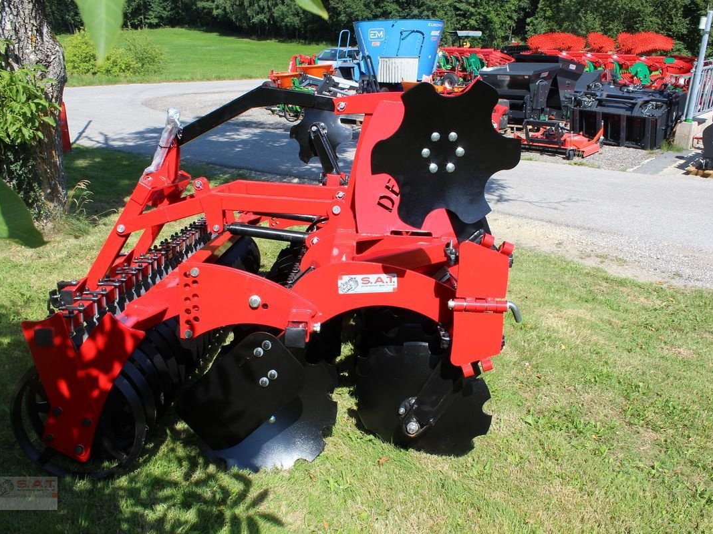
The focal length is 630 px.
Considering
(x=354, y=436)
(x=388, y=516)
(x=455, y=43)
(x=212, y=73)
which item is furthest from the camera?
(x=455, y=43)

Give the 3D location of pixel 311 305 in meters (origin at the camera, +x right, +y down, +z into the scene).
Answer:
(-0.21, 0.18, 2.89)

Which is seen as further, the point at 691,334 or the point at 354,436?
the point at 691,334

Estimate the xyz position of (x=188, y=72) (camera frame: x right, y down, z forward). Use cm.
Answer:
(-766, -891, 2873)

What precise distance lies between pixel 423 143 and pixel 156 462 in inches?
81.8

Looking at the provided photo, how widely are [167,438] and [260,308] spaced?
3.51ft

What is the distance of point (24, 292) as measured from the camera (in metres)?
5.09

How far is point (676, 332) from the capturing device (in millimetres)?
4657

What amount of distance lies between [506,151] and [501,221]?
4893mm

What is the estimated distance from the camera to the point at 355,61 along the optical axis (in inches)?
696

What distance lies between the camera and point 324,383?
3404mm

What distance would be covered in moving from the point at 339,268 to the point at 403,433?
1.00 metres

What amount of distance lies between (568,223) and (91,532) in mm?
6398

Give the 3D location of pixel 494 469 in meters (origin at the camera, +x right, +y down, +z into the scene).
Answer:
(0.71, 1.05, 3.23)

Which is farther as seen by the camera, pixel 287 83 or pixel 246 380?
pixel 287 83

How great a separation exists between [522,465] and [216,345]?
88.2 inches

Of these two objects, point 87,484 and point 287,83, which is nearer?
point 87,484

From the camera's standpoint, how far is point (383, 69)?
1610 centimetres

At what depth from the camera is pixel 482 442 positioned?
344cm

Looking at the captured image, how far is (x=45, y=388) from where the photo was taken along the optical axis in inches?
112

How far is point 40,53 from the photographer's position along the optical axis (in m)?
6.11

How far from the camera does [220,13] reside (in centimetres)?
4609

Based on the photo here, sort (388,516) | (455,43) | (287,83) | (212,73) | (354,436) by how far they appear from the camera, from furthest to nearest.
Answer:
(455,43) > (212,73) > (287,83) > (354,436) > (388,516)
